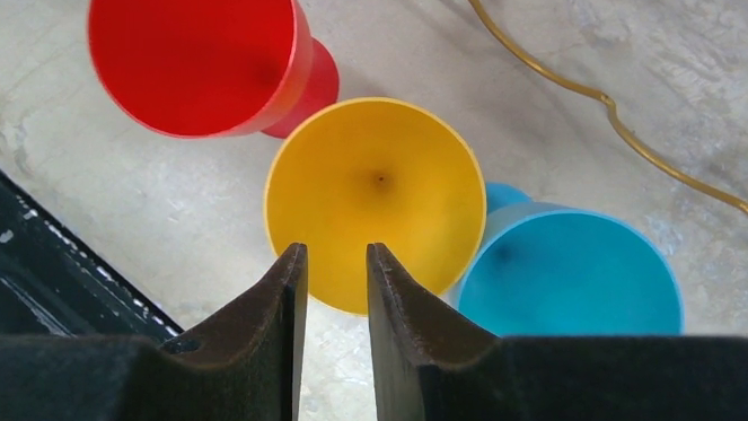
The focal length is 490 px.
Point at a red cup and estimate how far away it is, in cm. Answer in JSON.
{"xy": [214, 68], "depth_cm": 26.3}
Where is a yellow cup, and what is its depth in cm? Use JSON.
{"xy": [374, 181], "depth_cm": 29.2}
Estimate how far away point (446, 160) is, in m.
0.20
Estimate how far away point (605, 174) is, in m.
0.33
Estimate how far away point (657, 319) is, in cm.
18.4
